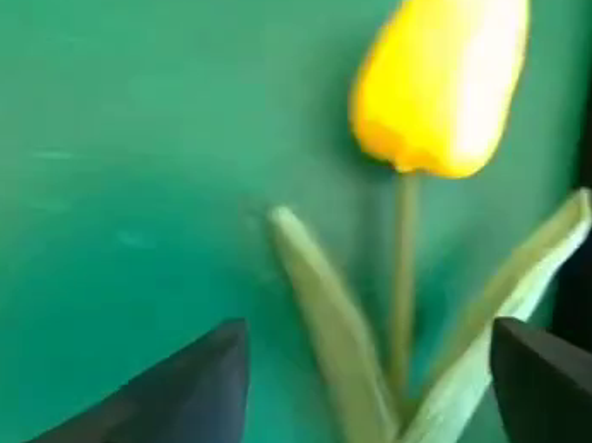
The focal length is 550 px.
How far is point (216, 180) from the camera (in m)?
0.140
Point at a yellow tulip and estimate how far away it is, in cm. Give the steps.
Location: (440, 72)
Opposite edges: (374, 47), (513, 87)
Apparent span = √((513 - 374)² + (87 - 47)²) = 145 px
Physical span ≈ 3.3 cm
Depth = focal length · physical span / apparent span = 550 · 3.3 / 145 = 12.5 cm
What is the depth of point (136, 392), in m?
0.072
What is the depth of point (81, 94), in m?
0.131
